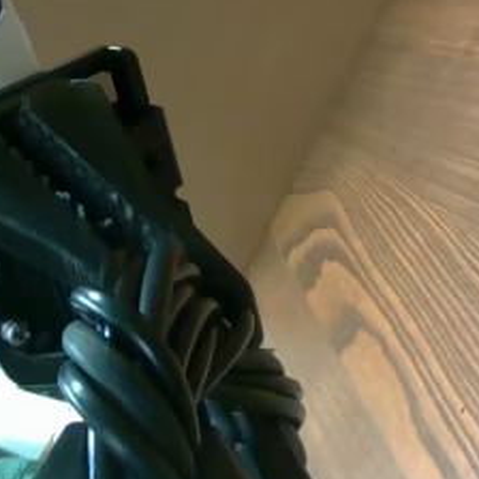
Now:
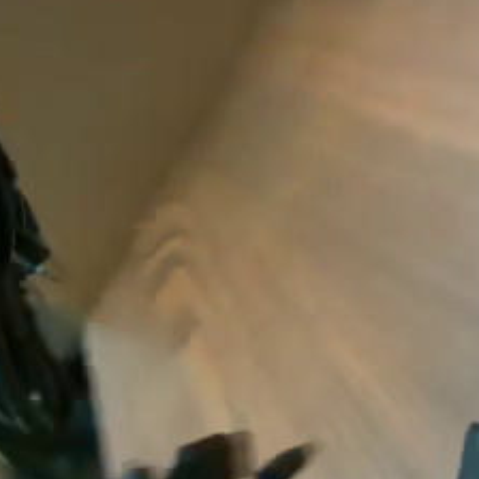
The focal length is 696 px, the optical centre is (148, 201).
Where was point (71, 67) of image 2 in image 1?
[197, 51]
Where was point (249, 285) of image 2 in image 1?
[424, 279]
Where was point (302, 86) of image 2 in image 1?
[468, 51]
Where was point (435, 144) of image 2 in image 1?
out of view
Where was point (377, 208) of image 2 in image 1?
out of view
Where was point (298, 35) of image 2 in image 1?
out of view
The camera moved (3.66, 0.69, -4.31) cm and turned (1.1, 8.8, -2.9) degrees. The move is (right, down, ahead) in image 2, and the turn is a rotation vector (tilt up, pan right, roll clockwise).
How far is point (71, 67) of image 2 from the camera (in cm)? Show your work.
In image 1: (197, 51)
Lens distortion: small
Corrected for the turn = (197, 51) rotated by (-1.1, -8.8, 2.9) degrees = (97, 65)
Shift in x = 97 - 71 = 26 px
Pixels from centre = 97 - 148 = -51 px
Depth = (focal length * move right - pixels from centre * move ahead) / shift = (696 * 3.66 - (-51) * (-4.31)) / 26 = (2547.36 - 219.81) / 26 = 2327.55 / 26 = 89.5 cm
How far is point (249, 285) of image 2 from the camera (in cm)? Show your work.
In image 1: (424, 279)
Lens distortion: small
Corrected for the turn = (424, 279) rotated by (-1.1, -8.8, 2.9) degrees = (303, 299)
Shift in x = 303 - 249 = 54 px
Pixels from centre = 303 - 148 = 155 px
Depth = (focal length * move right - pixels from centre * move ahead) / shift = (696 * 3.66 - 155 * (-4.31)) / 54 = (2547.36 - (-668.05)) / 54 = 3215.41 / 54 = 59.5 cm
